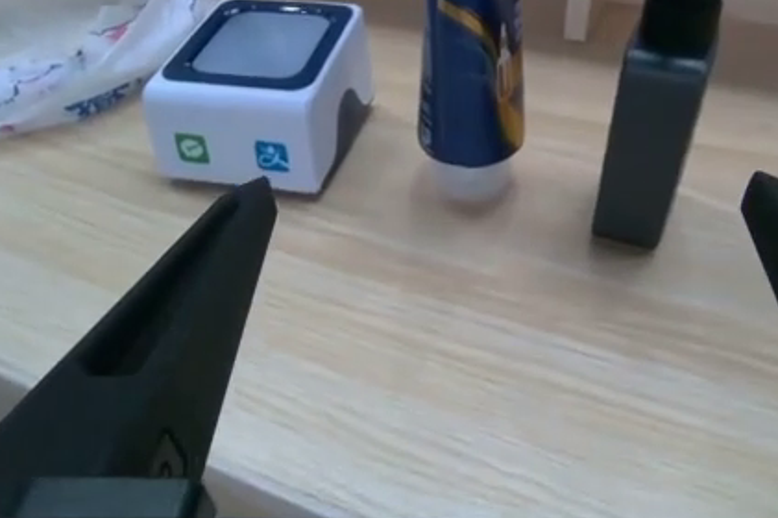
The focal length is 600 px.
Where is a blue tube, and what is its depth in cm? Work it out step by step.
Pixel: (474, 61)
Edges: (424, 43), (520, 43)
Span in the image = 520 - 424 = 96 px
True span ~ 4.6 cm
Distance from the camera = focal length * true span / span in the image = 600 * 4.6 / 96 = 28.8 cm
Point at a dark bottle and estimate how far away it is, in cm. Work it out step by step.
Pixel: (669, 54)
Edges: (620, 79), (702, 103)
Span in the image = sqrt((702 - 620)**2 + (103 - 79)**2) = 85 px
True span ~ 3.4 cm
Distance from the camera = focal length * true span / span in the image = 600 * 3.4 / 85 = 24.0 cm
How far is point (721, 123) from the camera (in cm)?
40.6
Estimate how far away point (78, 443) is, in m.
0.07
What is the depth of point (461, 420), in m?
0.24
